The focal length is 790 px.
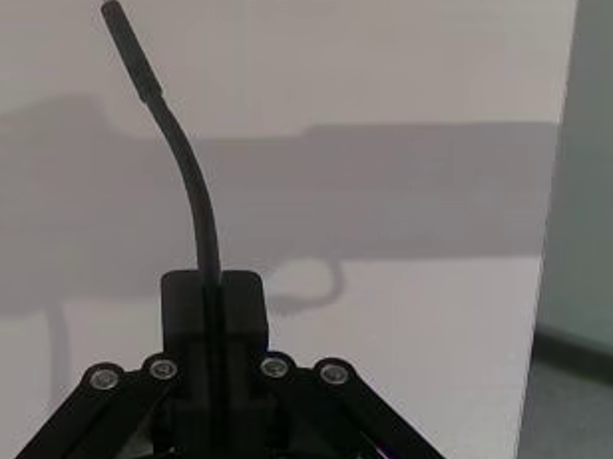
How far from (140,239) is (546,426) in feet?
3.29

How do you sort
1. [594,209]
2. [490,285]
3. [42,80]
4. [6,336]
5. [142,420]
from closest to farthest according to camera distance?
[142,420] → [6,336] → [490,285] → [42,80] → [594,209]

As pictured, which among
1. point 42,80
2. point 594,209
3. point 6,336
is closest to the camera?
point 6,336

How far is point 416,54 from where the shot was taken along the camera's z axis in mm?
357

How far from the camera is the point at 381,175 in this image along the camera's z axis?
1.009 feet

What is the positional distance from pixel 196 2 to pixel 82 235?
150mm

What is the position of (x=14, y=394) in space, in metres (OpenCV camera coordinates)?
(-0.088, 0.051, 0.229)

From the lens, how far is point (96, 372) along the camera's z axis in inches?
5.83

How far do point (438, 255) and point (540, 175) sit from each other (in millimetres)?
59

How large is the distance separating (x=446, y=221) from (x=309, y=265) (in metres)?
0.06

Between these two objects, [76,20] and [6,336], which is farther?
[76,20]

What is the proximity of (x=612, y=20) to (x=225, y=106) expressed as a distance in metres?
0.60

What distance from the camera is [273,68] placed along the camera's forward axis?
0.34m

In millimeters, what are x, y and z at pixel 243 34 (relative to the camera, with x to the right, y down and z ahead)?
(-29, -89, 358)

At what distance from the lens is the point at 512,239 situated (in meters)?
0.29

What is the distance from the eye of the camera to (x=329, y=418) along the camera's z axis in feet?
0.48

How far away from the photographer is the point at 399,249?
11.23 inches

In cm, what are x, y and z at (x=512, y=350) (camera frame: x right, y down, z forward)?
(6.5, 3.9, 26.4)

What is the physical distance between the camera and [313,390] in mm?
152

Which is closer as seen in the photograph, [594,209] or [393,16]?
[393,16]

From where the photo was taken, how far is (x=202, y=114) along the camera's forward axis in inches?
12.64

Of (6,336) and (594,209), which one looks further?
(594,209)

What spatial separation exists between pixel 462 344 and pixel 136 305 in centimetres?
10.7
